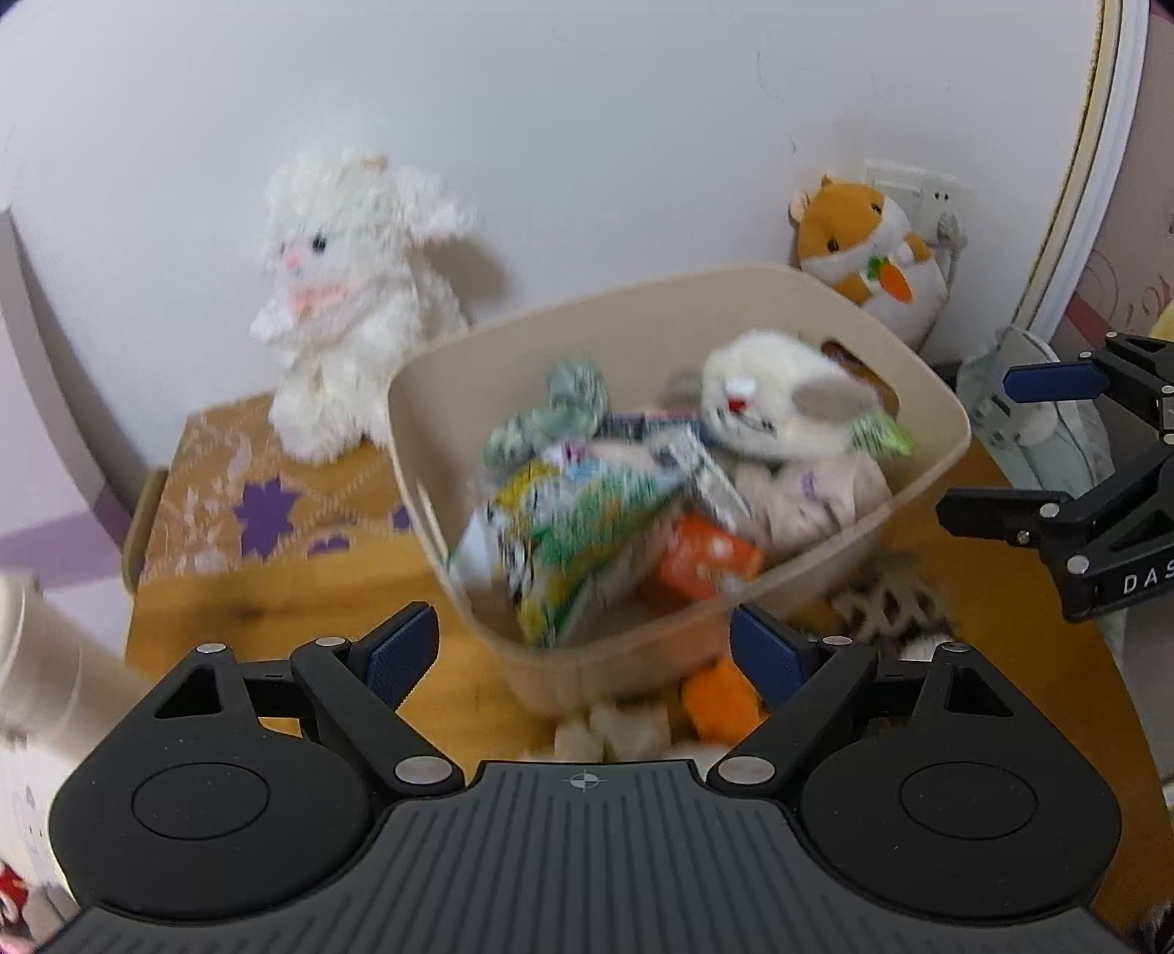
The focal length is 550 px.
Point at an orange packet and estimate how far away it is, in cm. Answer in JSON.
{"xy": [705, 558], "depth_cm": 28.0}
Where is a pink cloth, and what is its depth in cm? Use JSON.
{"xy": [808, 492], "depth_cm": 28.2}
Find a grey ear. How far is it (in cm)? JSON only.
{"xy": [834, 398], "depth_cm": 26.8}
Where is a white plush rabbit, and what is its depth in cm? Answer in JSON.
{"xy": [353, 294], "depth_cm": 30.7}
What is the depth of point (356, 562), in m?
0.347
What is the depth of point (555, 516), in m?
0.223
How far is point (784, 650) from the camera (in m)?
0.107
